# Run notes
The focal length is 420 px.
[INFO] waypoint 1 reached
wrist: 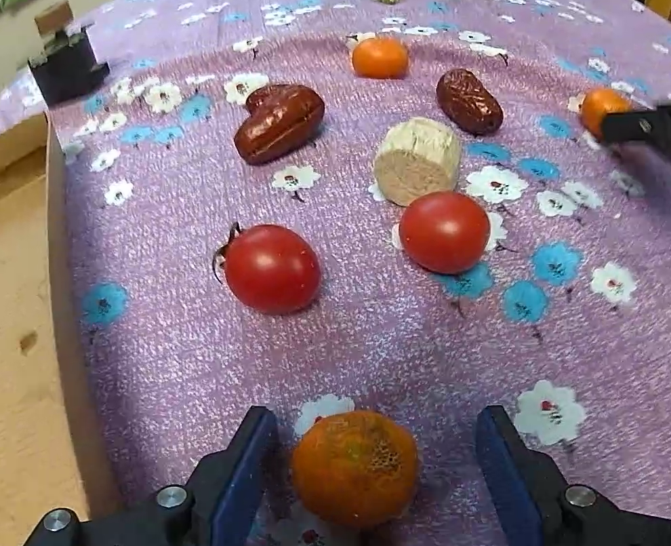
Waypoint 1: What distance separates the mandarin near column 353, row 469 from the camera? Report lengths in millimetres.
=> The z-distance from the camera to the mandarin near column 353, row 469 is 89 mm.
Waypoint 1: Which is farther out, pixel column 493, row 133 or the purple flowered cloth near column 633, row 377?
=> Given pixel column 493, row 133 and the purple flowered cloth near column 633, row 377, the farther one from the lens is pixel column 493, row 133.
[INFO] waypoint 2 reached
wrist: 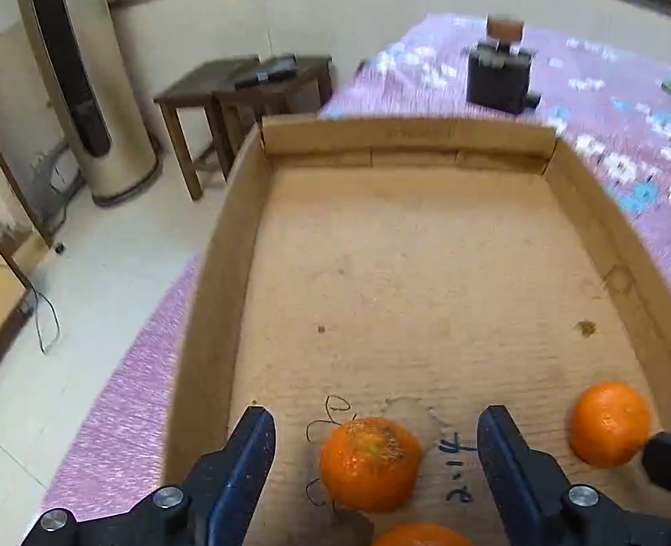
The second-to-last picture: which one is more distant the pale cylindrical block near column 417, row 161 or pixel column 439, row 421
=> Comparing how far the pale cylindrical block near column 417, row 161 and pixel column 439, row 421 are from the camera, the farther is the pale cylindrical block near column 417, row 161.
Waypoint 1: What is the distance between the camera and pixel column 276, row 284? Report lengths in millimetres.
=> The camera is separated from pixel column 276, row 284 by 133 mm.
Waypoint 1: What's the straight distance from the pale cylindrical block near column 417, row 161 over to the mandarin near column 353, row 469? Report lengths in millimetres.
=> Between the pale cylindrical block near column 417, row 161 and the mandarin near column 353, row 469, the distance is 113 mm.
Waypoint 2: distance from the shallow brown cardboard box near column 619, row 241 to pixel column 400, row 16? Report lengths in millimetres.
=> The shallow brown cardboard box near column 619, row 241 and pixel column 400, row 16 sit about 1300 mm from each other.
